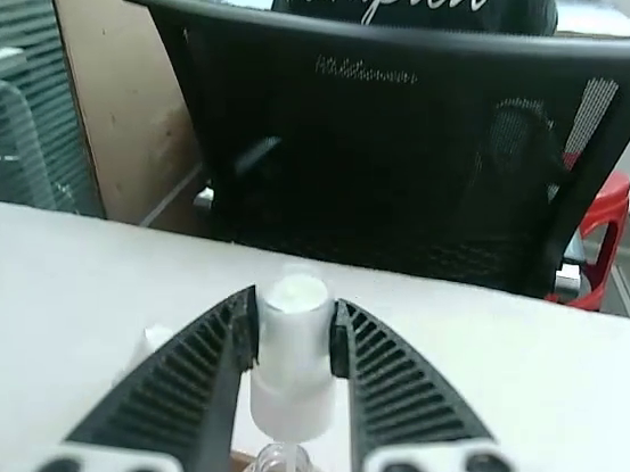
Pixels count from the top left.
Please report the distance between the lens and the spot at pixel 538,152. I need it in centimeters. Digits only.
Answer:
53.7
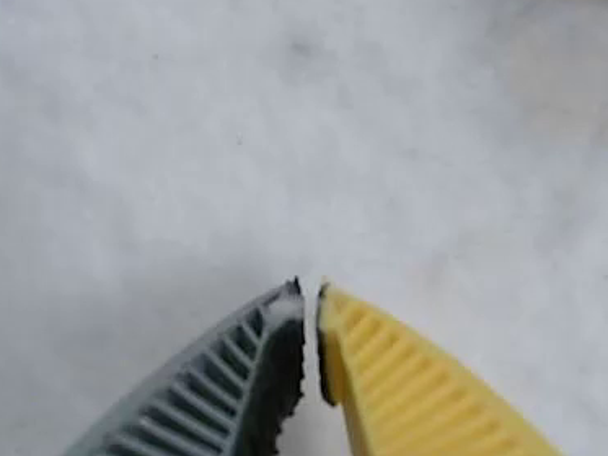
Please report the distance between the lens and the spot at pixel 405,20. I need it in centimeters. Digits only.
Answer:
17.0
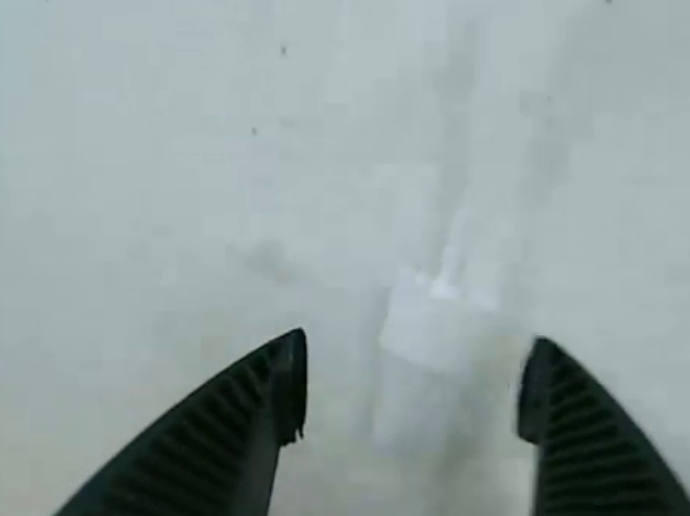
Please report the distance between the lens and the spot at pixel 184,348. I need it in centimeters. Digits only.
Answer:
21.7
